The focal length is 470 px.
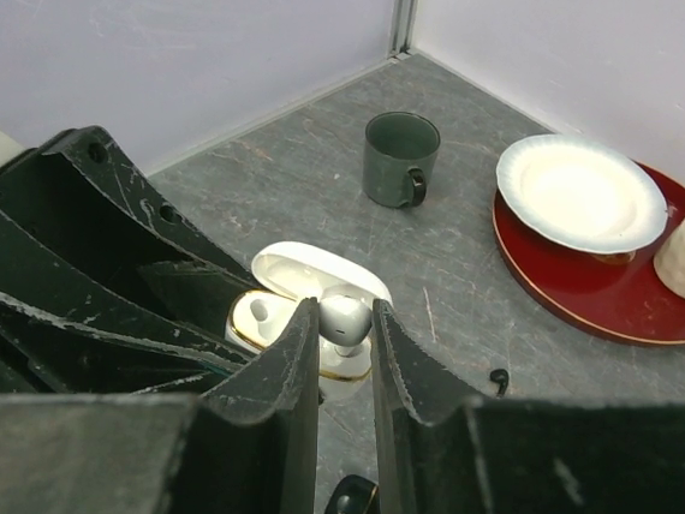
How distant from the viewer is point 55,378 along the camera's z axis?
15.5 centimetres

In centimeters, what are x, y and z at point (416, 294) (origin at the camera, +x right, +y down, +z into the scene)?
(8.2, 4.2, 52.2)

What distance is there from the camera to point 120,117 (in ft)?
2.00

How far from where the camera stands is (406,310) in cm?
50.9

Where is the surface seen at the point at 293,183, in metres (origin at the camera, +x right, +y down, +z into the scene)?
(-0.064, -0.097, 0.618)

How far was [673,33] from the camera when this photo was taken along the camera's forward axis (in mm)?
557

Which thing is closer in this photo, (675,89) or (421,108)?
(675,89)

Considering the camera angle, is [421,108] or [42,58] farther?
[421,108]

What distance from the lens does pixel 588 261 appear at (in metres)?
0.56

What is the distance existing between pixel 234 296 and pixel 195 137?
23.46 inches

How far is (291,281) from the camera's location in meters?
0.17

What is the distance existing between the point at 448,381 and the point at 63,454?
6.6 cm

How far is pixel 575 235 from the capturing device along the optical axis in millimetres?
540

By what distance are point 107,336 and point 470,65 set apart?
802 millimetres

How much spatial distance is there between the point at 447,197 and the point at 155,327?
0.51 metres

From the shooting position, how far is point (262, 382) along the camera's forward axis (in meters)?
0.09

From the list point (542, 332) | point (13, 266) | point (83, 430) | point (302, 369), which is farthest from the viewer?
point (542, 332)

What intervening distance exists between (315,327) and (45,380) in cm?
9.8

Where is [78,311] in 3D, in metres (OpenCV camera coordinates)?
(-0.081, 0.017, 0.145)

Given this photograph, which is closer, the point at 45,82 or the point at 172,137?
the point at 45,82

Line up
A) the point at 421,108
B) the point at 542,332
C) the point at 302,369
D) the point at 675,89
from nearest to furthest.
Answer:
the point at 302,369, the point at 542,332, the point at 675,89, the point at 421,108

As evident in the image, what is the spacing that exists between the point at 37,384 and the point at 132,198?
0.07 meters

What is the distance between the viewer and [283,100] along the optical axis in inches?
29.21
